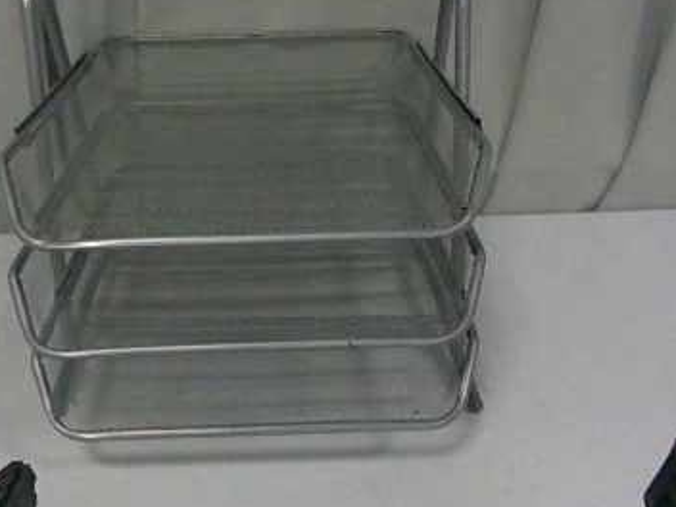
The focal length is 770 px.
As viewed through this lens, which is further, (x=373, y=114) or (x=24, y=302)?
(x=373, y=114)

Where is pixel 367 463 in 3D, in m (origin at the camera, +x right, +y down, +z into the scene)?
(0.018, 0.132, 0.479)

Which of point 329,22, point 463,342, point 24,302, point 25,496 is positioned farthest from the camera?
point 329,22

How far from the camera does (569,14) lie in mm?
688

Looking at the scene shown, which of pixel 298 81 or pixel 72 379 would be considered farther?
pixel 298 81

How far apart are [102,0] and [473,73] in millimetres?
331

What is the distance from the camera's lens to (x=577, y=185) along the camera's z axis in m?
0.782

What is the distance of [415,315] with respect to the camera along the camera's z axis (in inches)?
24.29

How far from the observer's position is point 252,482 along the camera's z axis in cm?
45.9

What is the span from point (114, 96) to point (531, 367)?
0.420 metres

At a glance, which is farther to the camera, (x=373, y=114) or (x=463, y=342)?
(x=373, y=114)

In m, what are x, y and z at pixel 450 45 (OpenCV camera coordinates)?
(0.093, -0.176, 0.672)

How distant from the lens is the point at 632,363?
0.586m

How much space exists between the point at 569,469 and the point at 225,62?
0.435m

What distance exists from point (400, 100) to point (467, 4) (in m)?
0.152

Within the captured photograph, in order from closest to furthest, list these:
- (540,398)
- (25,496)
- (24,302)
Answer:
(25,496), (24,302), (540,398)

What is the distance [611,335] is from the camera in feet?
2.025

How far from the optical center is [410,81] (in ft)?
2.318

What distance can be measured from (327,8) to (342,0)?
0.014m

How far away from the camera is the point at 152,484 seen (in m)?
0.453

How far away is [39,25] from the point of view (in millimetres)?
515

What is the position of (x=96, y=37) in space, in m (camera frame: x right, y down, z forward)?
(-0.208, -0.187, 0.650)

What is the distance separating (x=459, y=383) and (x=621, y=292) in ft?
0.863
